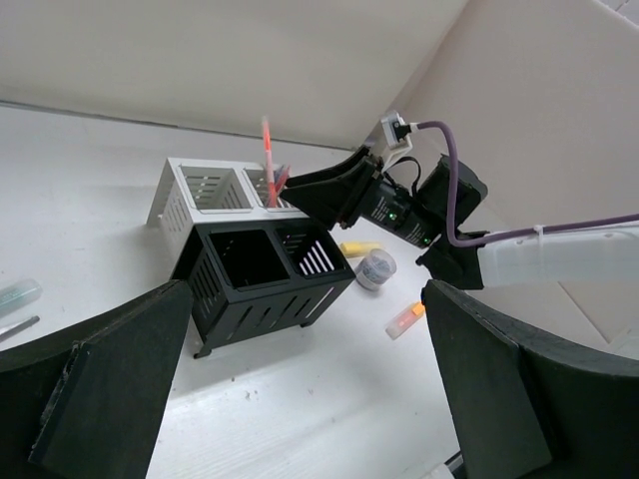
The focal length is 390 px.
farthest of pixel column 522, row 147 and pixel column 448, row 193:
pixel column 522, row 147
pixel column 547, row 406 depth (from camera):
7 centimeters
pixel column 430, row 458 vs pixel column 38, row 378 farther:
pixel column 430, row 458
